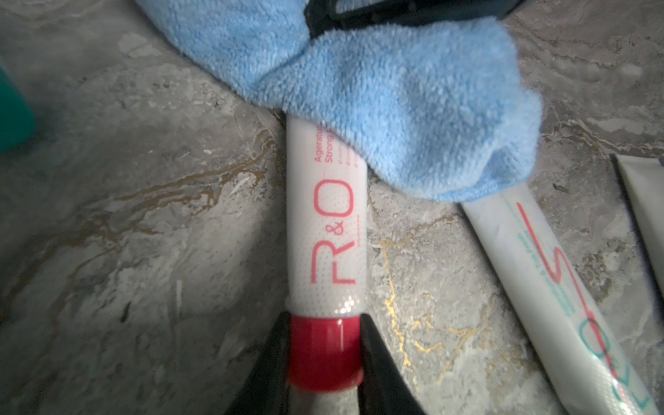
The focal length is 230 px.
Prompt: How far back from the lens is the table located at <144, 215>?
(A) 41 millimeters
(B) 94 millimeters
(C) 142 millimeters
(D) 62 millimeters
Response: B

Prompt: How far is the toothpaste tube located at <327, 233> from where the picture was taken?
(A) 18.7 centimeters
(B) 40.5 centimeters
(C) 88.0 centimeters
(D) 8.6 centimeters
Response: D

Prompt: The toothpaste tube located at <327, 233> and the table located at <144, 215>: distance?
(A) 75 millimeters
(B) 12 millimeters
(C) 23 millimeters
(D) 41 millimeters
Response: A

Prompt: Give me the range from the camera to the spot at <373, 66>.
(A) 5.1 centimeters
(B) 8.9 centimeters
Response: B

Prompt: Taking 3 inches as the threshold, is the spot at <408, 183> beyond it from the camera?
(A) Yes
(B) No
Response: A

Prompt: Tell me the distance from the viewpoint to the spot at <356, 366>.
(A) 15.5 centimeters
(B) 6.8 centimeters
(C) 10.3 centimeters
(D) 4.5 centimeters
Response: B

